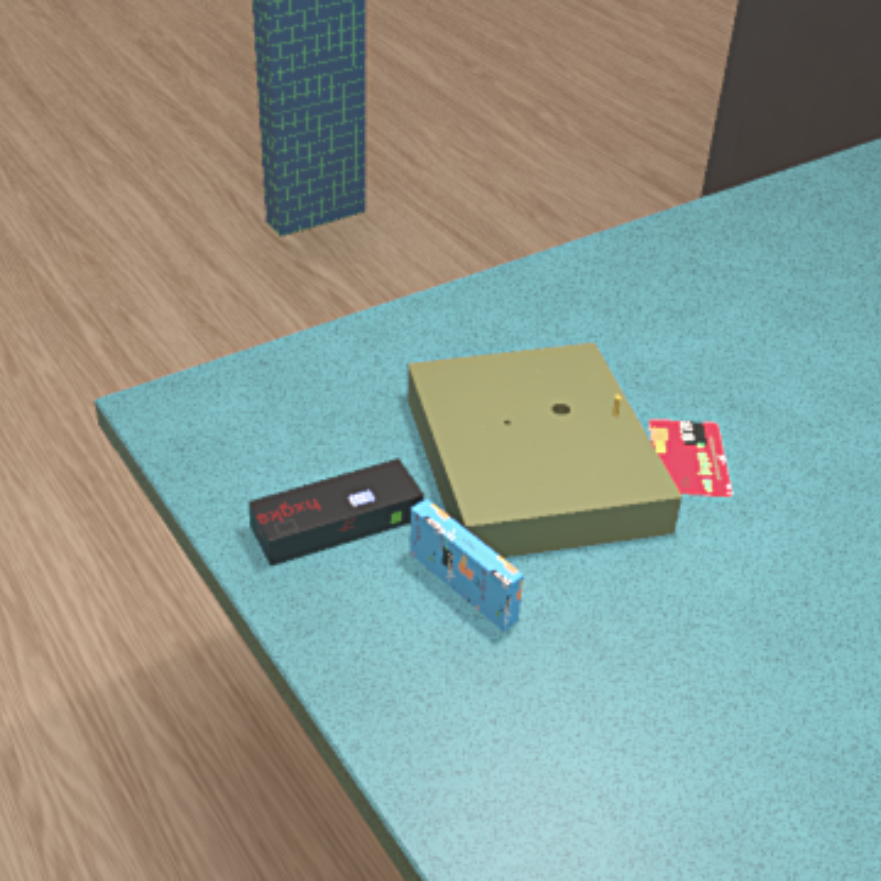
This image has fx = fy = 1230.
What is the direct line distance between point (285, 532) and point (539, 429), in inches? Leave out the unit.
8

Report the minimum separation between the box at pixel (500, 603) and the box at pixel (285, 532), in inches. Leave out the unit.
1

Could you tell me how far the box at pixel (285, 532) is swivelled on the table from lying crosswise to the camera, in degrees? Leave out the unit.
26

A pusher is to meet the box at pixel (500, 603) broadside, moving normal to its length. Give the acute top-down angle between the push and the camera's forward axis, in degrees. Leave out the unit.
48

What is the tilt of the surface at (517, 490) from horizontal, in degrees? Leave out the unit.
0

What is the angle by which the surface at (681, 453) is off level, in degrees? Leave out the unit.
0

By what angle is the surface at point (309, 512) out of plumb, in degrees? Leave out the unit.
89

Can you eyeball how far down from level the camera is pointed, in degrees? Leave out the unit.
40

